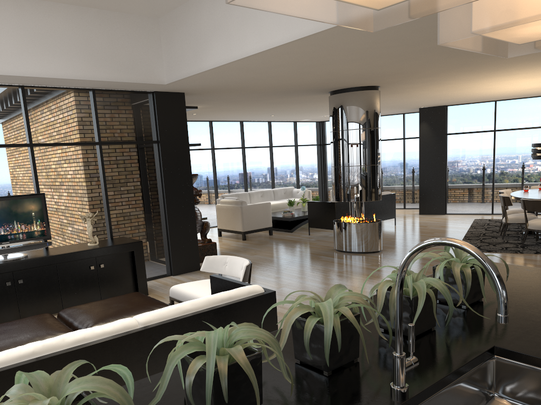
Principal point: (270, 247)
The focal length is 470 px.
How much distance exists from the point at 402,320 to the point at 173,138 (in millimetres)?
6292

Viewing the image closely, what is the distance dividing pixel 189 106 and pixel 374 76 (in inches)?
142

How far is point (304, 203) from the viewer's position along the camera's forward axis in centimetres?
1165

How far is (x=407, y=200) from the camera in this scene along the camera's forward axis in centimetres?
1369

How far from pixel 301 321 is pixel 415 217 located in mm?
11266

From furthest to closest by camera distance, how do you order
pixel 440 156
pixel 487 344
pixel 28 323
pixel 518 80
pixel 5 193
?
pixel 440 156 > pixel 518 80 > pixel 5 193 > pixel 28 323 > pixel 487 344

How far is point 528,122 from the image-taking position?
10867 mm

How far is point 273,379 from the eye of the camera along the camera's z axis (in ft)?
4.33

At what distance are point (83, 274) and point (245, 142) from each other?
790cm

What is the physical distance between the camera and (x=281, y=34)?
437cm

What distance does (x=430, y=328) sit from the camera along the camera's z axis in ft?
5.25

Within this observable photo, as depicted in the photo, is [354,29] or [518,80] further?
[518,80]

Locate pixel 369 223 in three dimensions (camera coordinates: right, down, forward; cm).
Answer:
(166, -39, 784)

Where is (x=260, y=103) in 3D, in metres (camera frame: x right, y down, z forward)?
(-0.18, -2.73, 8.83)

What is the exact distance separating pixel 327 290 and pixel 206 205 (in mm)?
6874

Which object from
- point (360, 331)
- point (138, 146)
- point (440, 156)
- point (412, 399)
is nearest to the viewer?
point (412, 399)

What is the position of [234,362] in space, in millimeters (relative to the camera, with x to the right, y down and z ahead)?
(-86, 272, 1103)

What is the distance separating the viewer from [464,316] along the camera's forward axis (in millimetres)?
1728

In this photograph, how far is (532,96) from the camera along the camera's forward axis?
35.0 ft

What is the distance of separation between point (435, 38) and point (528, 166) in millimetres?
7939

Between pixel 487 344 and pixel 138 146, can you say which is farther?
pixel 138 146

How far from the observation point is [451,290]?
185 cm
